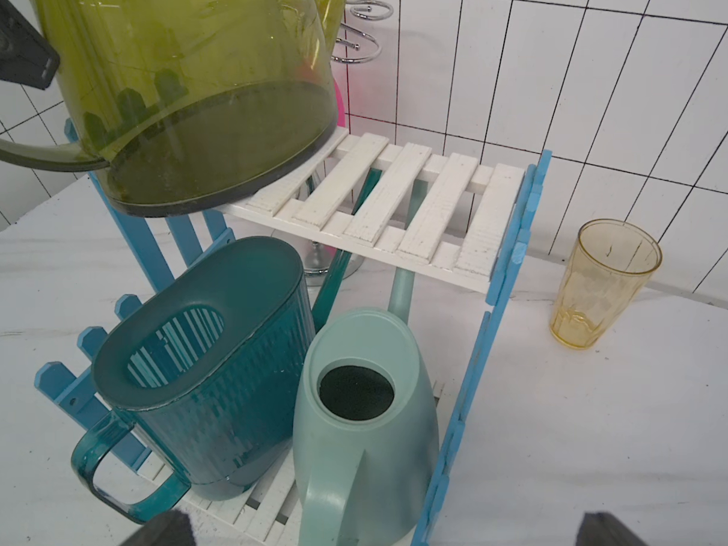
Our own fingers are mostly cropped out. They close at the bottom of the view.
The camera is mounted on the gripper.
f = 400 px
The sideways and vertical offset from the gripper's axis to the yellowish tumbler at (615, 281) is 9 inches to the right and 3 inches down.
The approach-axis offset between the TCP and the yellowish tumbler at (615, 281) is 13 inches.
